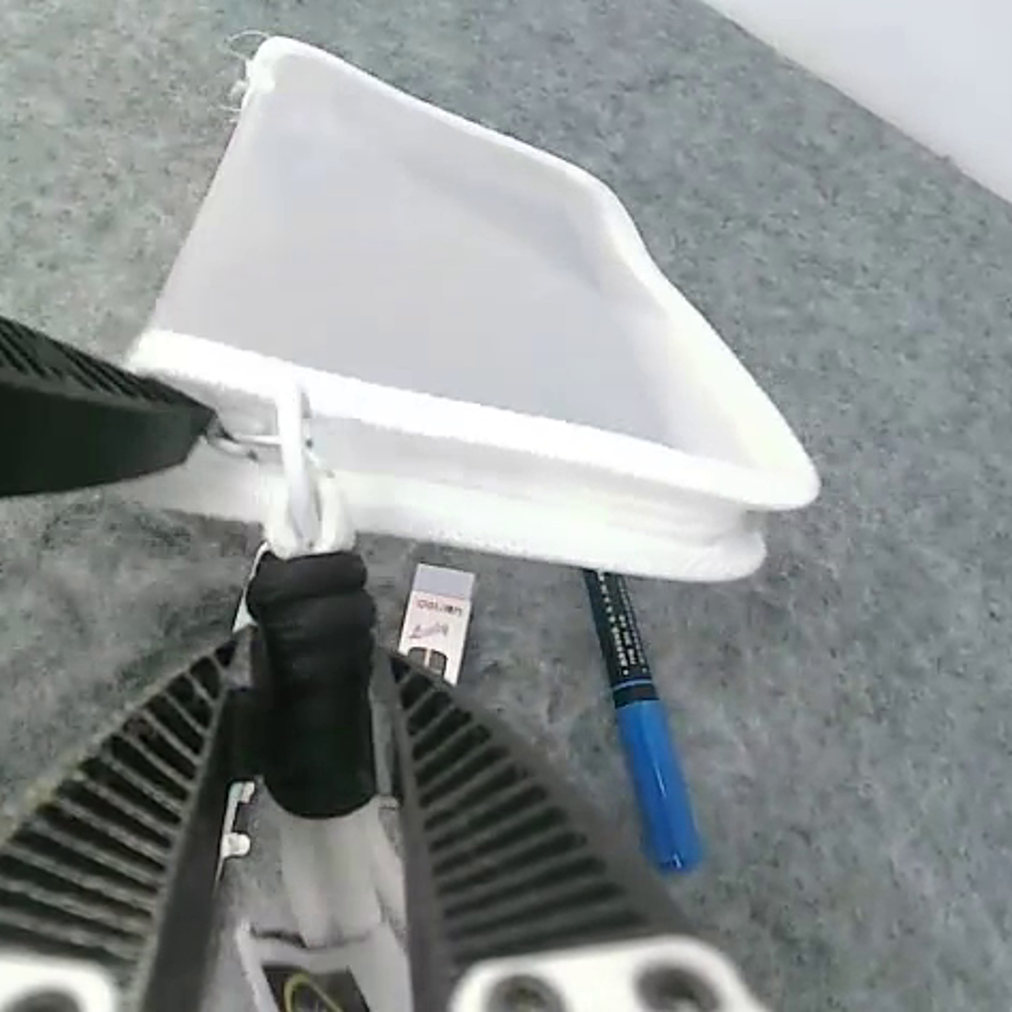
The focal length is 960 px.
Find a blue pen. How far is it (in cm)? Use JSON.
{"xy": [643, 726], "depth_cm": 24.3}
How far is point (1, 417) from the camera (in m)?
0.119
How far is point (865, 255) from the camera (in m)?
0.355
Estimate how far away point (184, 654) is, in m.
0.243
